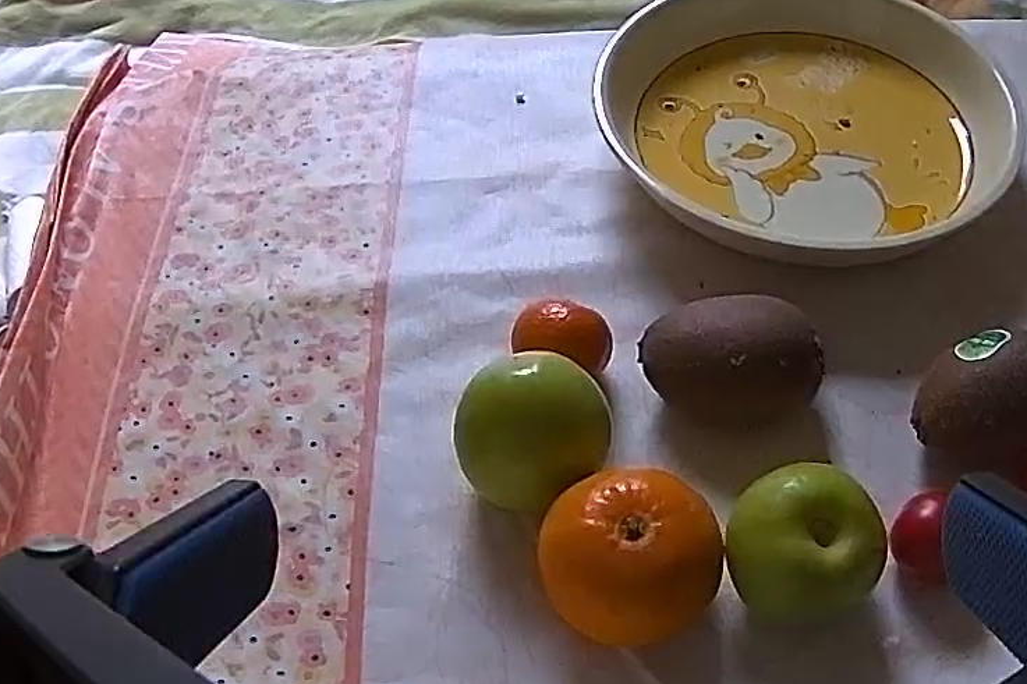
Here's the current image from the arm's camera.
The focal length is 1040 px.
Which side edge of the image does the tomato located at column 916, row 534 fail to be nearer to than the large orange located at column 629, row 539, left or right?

Left

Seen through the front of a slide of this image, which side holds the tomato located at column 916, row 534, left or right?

Right

